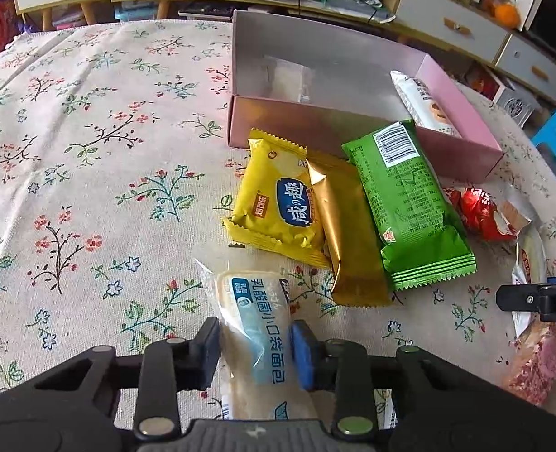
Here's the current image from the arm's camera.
Input: Depth check: is the spot at [132, 295] in front of the spot at [130, 82] from the camera's point of view?
Output: yes
Input: distance camera the spot at [473, 67]
Report lengths in mm. No need to be exact.
Output: The camera is 1242 mm from the spot at [473, 67].
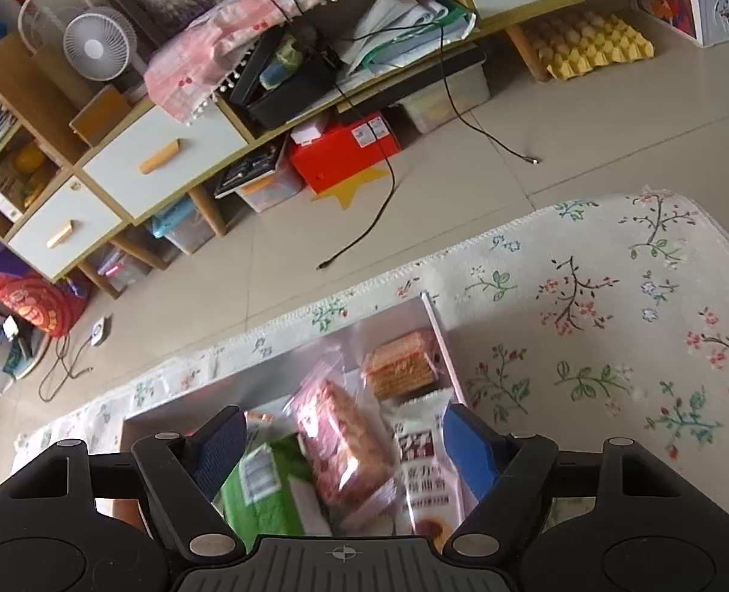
Input: Depth check: is the spot at [708, 165] in front of the spot at [501, 14] from the camera's point of view?
Output: yes
Input: distance camera the spot at [561, 118]
Report lengths in mm. No need to be exact.
Output: The camera is 804 mm from the spot at [561, 118].
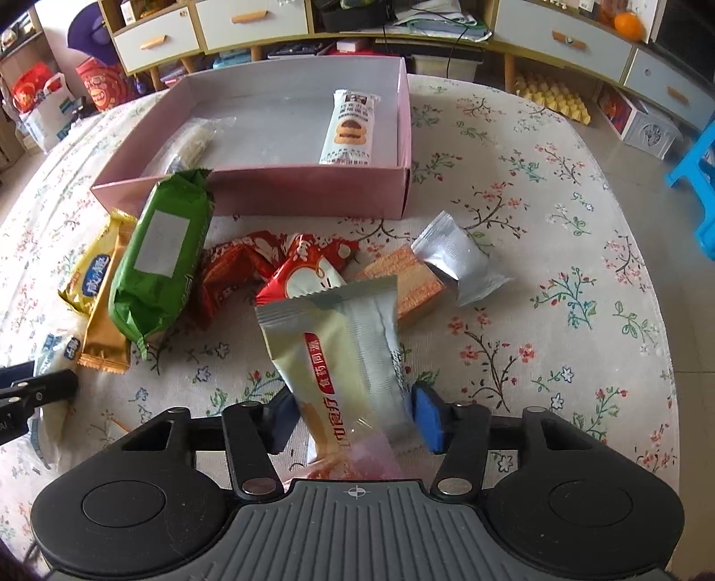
Input: Depth check: is the spot at [401, 126] in front of the spot at [214, 477] from the camera's point of view?
Output: no
Input: distance camera the spot at [141, 116]
Report lengths in mm. No need to be exact.
Output: The camera is 325 mm from the spot at [141, 116].
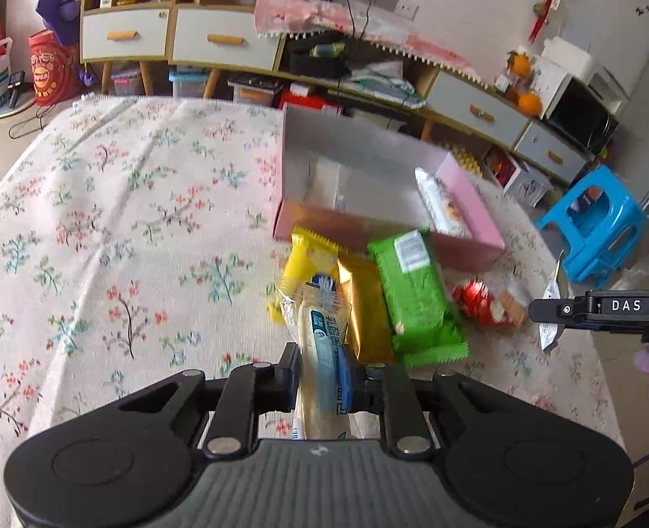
Input: Depth check: is the spot at [389, 27] in front of the spot at [581, 151] from the camera's point of view?
Output: yes
Input: distance camera the spot at [534, 267]
Report lengths in mm. No need to be exact.
Output: The camera is 396 mm from the spot at [534, 267].
